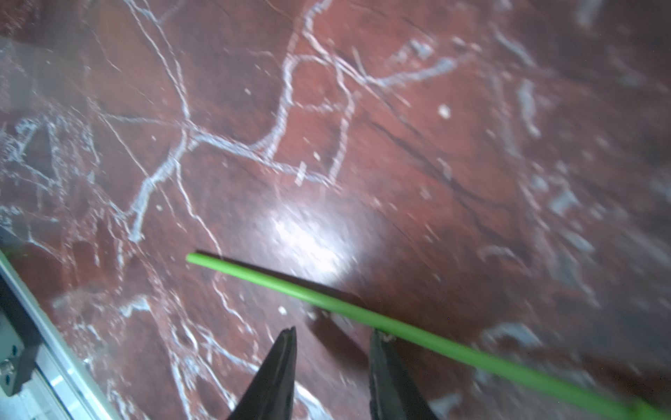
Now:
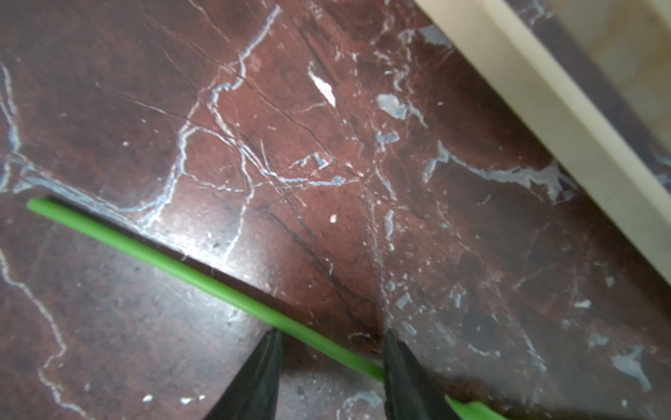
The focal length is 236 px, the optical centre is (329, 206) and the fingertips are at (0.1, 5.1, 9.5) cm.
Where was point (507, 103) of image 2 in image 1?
out of view
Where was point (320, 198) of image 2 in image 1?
[426, 91]
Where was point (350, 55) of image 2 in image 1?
out of view
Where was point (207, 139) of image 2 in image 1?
[306, 65]
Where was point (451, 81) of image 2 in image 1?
out of view
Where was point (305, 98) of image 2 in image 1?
out of view
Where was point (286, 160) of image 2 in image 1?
[381, 58]
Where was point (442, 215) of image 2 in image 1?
[624, 65]
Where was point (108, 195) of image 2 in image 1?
[240, 137]
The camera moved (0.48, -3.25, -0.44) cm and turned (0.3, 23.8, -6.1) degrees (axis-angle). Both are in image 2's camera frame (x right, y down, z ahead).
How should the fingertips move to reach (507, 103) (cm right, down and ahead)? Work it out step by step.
Same point in image 1: out of view, so can't triangulate
Estimated depth: about 8.8 cm
Right of the camera: about 6.7 cm
Down from the camera: about -3.6 cm
From the fingertips = (right, down, depth) - fingertips = (6.7, -3.6, 8.8) - (0.1, 5.1, 9.5) = (6.6, -8.7, -0.7) cm
Between the fingers? no
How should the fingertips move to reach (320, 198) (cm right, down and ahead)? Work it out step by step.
Same point in image 1: (426, 91)
Lens distortion: small
Corrected for the turn = (426, 91) rotated by (-0.3, -23.8, 6.1) degrees = (333, 107)
Parallax in y = 107 - 198 = -91 px
Pixels from centre = 107 - 206 = -99 px
Depth = (focal length * move down - pixels from centre * move ahead) / parallax = (236 * (-3.25) - (-99) * (-0.44)) / (-91) = (-767 - 43.56) / (-91) = -810.56 / (-91) = 8.9 cm
Right of the camera = (x - centre x) * depth / focal length = (320 - 329) * 8.9 / 236 = -0.3 cm
Down from the camera = (y - centre y) * depth / focal length = (198 - 206) * 8.9 / 236 = -0.3 cm
From the fingertips = (right, down, depth) - fingertips = (-0.3, -0.3, 8.9) - (0.1, 5.1, 9.5) = (-0.4, -5.4, -0.6) cm
Between the fingers? no
